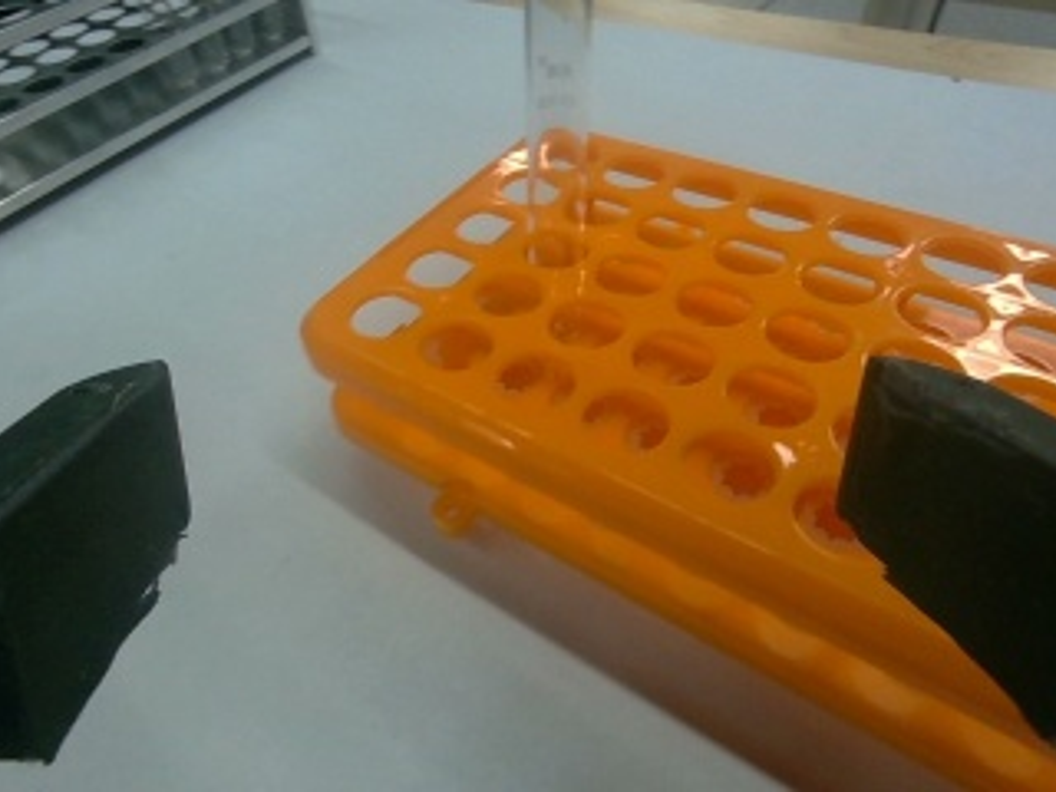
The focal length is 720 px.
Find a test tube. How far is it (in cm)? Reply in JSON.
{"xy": [562, 51], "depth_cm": 16.3}
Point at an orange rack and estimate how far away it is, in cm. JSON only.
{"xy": [608, 391], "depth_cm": 15.6}
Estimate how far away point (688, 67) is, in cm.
37.0
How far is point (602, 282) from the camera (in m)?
0.19
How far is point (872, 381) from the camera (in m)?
0.08
